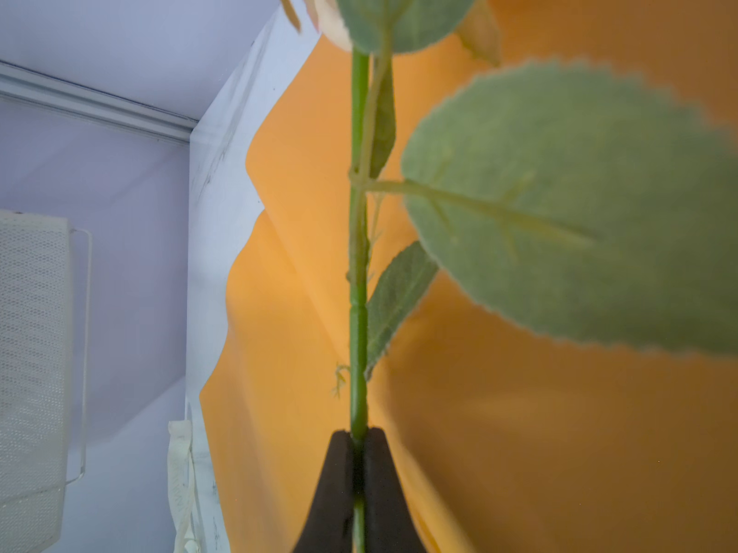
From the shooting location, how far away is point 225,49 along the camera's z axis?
31.3 centimetres

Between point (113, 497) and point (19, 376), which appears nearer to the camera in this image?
point (19, 376)

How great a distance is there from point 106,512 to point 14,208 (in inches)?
16.31

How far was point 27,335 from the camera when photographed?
29.1cm

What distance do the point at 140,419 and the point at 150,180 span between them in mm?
346

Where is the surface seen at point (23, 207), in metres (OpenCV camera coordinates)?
(-0.440, -0.083, 0.374)

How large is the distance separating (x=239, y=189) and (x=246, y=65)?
0.108 meters

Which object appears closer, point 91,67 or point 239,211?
point 239,211

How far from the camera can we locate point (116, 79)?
1.225ft

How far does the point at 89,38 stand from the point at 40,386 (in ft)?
1.115

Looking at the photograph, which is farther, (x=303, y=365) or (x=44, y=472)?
(x=44, y=472)

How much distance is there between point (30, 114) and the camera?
0.374 metres

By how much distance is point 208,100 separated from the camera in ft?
1.357

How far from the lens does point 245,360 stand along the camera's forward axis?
26.7cm

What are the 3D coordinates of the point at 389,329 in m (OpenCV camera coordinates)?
(0.006, 0.016, 0.102)

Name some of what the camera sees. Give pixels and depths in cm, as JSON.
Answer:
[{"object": "cream ribbon", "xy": [179, 460], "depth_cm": 42.3}]

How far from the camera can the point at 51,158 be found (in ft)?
1.278

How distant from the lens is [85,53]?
1.070ft
